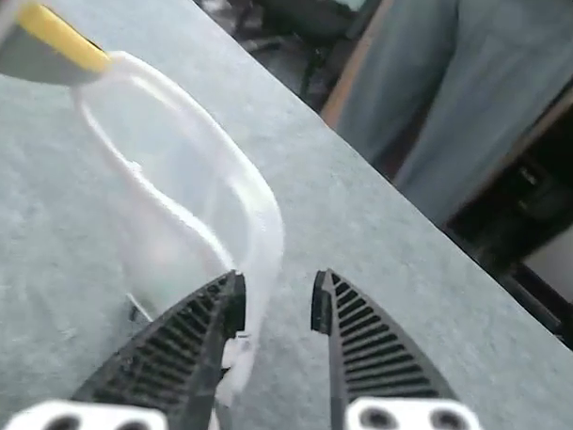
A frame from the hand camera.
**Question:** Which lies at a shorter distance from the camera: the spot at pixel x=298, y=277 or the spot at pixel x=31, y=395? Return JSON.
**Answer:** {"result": "spot at pixel x=31, y=395"}

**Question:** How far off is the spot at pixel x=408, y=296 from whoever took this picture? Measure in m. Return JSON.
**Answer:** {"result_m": 0.427}

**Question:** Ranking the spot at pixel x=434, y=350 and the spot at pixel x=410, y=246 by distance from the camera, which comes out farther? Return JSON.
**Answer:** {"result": "spot at pixel x=410, y=246"}

